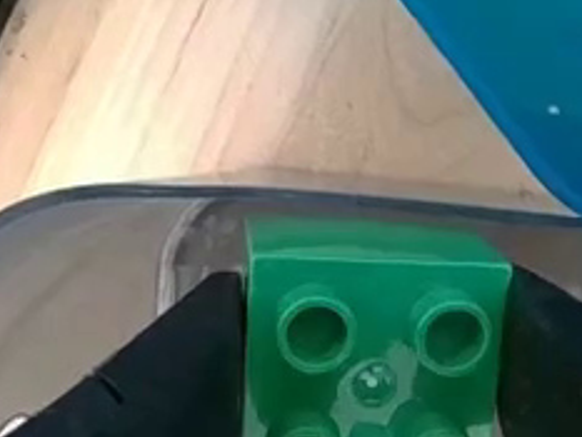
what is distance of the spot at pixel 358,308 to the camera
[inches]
Somewhere near 3.7 inches.
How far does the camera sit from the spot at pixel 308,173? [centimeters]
The camera is 16.6 centimeters from the spot at pixel 308,173.
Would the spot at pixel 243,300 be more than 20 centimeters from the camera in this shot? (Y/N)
N
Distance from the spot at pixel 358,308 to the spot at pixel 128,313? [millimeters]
My estimate is 70 millimeters.
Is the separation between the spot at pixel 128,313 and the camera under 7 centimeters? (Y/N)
N
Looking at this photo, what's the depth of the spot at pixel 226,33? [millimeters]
Maybe 163 millimeters.
